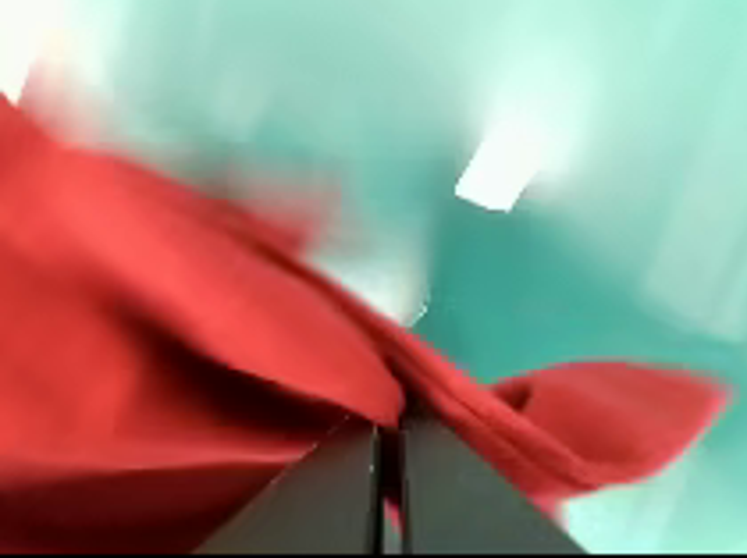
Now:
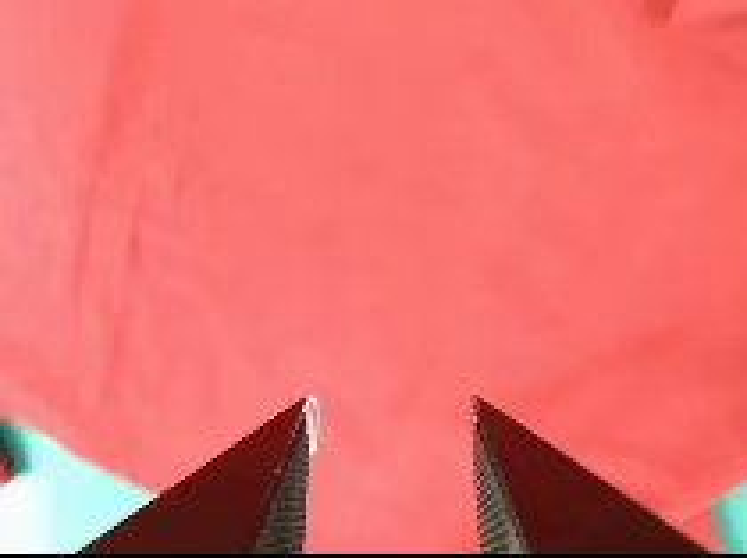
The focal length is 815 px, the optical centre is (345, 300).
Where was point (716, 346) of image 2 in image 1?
out of view
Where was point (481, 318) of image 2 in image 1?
out of view
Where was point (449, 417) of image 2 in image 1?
out of view
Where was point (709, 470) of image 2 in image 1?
out of view
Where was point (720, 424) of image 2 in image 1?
out of view
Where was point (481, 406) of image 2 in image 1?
on the gripper
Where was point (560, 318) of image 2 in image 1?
out of view
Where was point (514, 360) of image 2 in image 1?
out of view
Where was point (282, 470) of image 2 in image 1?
on the gripper
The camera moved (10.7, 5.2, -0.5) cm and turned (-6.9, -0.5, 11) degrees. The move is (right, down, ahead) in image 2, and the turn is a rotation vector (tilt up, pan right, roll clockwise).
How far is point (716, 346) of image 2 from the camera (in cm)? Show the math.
In image 1: out of view, so can't triangulate
Estimated depth ~ 28.5 cm
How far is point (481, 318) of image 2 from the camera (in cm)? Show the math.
In image 1: out of view, so can't triangulate
Estimated depth ~ 32.1 cm
